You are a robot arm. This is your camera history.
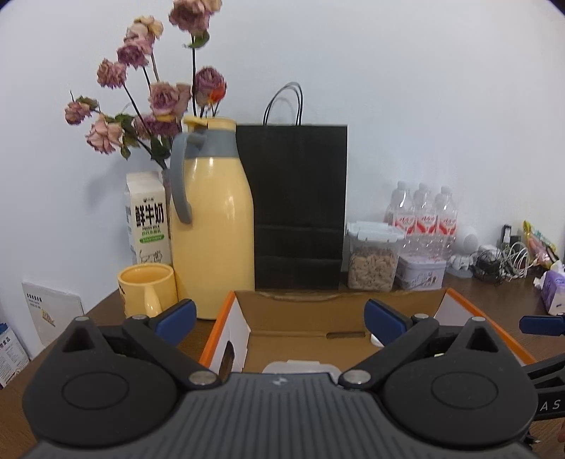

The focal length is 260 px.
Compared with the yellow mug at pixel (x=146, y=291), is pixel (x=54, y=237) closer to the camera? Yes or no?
no
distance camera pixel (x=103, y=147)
about 36.9 centimetres
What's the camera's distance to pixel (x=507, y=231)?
about 57.6 centimetres
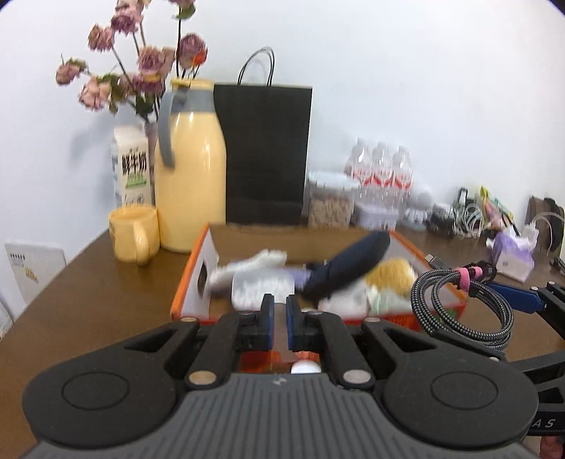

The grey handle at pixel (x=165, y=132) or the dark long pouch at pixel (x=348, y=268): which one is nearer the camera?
the dark long pouch
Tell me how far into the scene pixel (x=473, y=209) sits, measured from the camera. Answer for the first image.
about 59.5 centimetres
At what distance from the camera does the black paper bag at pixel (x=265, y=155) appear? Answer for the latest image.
about 55.8 centimetres
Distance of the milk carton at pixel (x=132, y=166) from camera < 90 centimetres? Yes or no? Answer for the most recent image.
yes
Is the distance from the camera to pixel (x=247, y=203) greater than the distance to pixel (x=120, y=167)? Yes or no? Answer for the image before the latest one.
no
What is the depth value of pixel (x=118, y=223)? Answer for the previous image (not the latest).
about 63.4 centimetres
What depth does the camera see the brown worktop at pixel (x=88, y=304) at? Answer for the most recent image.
about 29.3 centimetres
